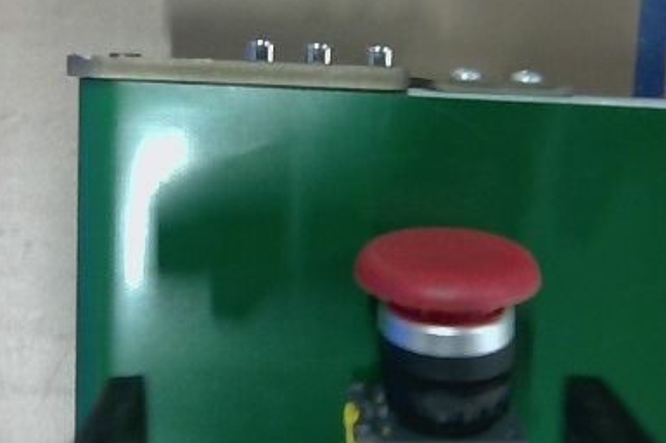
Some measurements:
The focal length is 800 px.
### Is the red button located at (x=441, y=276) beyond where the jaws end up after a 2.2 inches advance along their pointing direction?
no

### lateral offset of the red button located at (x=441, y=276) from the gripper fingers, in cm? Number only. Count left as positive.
-1.9

